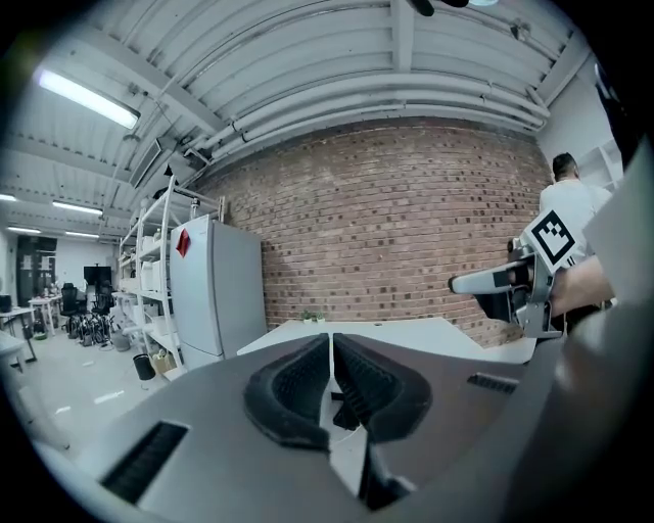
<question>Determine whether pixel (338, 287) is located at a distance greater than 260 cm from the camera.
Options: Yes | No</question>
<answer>No</answer>
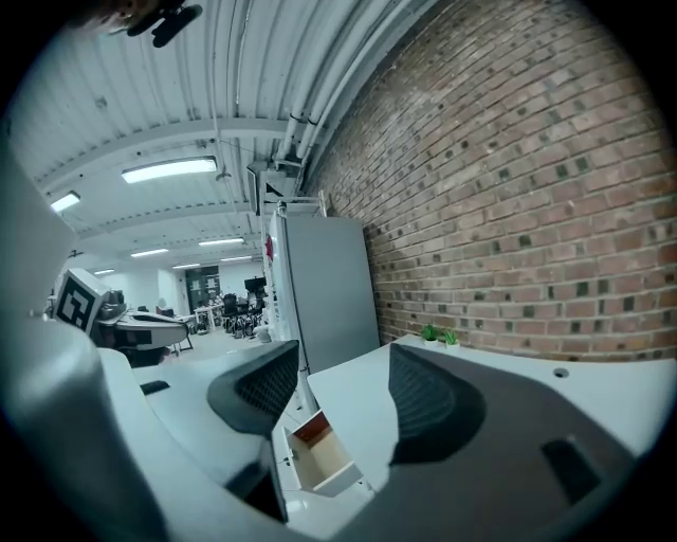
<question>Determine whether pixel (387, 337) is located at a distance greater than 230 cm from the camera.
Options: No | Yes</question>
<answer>No</answer>
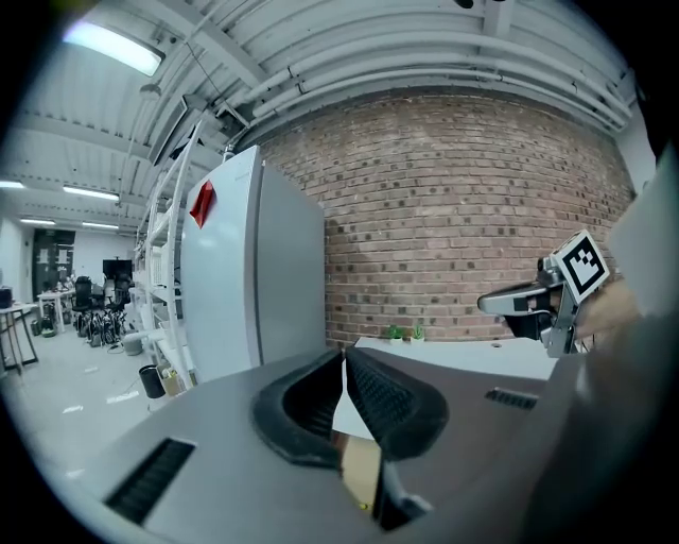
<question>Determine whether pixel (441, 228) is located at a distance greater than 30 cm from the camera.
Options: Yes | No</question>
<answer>Yes</answer>
